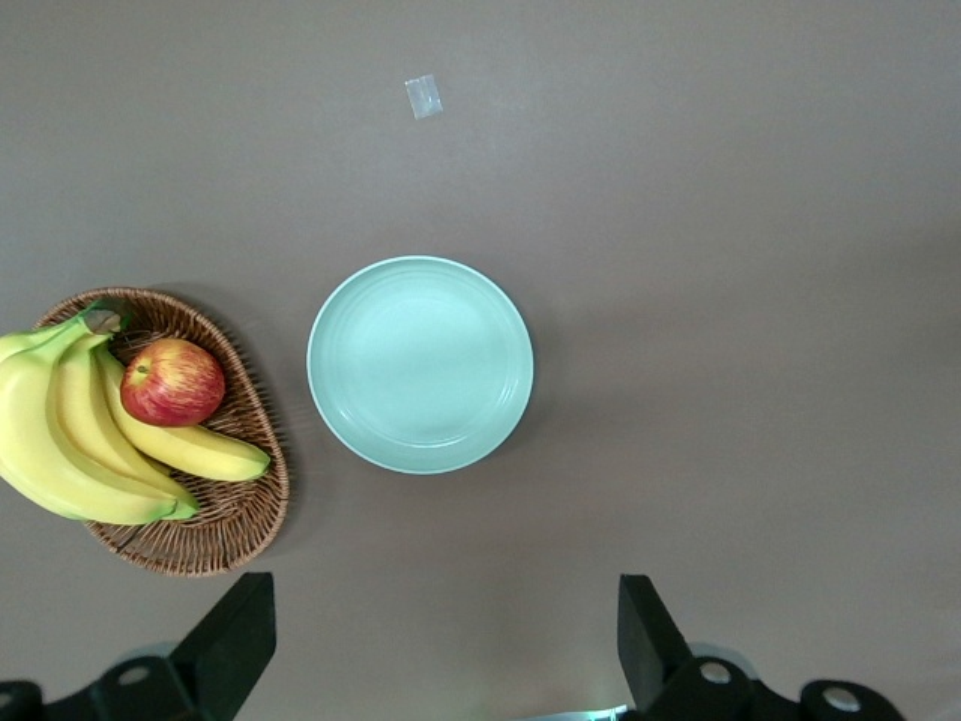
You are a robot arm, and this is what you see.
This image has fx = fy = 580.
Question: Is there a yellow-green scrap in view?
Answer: no

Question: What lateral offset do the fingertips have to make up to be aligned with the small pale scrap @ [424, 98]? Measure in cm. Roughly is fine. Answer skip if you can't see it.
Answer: left by 4 cm

